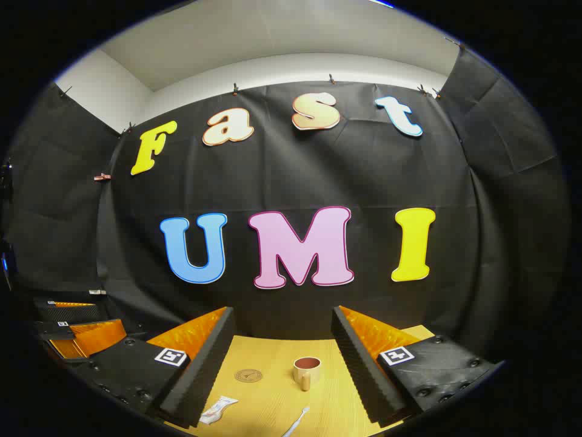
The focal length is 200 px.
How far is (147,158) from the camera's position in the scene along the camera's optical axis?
2.270 feet

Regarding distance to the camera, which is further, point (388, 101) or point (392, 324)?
point (388, 101)

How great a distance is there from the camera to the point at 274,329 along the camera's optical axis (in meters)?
0.673

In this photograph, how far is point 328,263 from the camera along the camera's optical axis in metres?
0.631

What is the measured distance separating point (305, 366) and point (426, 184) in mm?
835

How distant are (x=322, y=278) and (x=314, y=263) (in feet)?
0.219

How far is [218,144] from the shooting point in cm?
70.7

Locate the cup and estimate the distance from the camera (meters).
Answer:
[307, 371], 0.365 meters

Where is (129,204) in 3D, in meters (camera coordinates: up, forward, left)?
(0.082, 0.686, 0.763)

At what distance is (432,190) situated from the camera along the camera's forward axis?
0.620m

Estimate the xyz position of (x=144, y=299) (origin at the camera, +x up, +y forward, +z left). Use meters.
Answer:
(-0.450, 0.676, 0.719)

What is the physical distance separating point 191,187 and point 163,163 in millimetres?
210

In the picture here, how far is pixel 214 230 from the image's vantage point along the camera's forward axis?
0.664 m

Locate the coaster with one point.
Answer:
[248, 376]

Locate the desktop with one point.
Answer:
(268, 394)

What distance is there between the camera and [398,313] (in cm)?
59.5

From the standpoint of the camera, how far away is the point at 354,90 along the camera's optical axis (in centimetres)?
69.8

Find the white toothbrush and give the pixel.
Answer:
(297, 422)

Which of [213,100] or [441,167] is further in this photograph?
[213,100]

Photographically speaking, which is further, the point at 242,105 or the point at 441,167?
the point at 242,105

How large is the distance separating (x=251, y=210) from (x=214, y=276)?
0.313m

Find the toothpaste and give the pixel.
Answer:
(218, 409)
